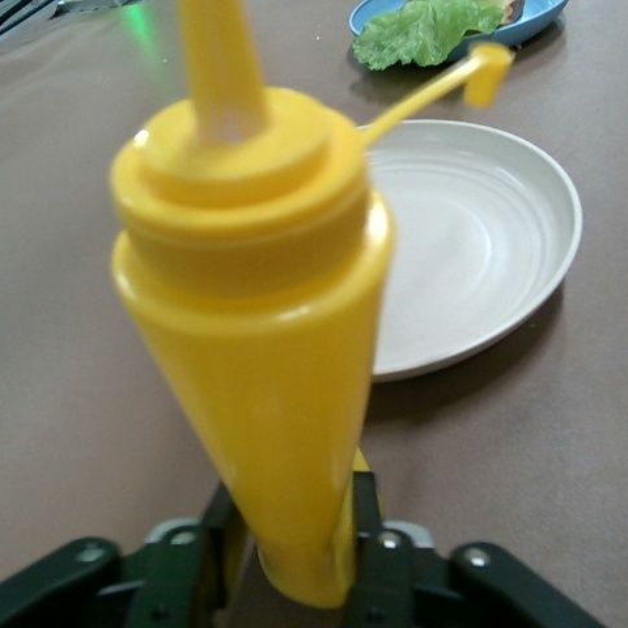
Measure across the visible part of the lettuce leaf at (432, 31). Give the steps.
True span ~ 11.2 cm
Endpoints: (356, 37), (497, 26)
Span in pixels = sqrt((497 - 356)**2 + (37 - 26)**2) = 141 px
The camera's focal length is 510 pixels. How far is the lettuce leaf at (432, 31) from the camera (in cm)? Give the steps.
Depth = focal length * true span / span in pixels = 510 * 11.2 / 141 = 40.5 cm
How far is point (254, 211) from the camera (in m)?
0.063
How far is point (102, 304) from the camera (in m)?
0.300
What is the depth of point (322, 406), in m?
0.085
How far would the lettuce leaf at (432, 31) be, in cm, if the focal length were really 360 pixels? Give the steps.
Depth = focal length * true span / span in pixels = 360 * 11.2 / 141 = 28.6 cm
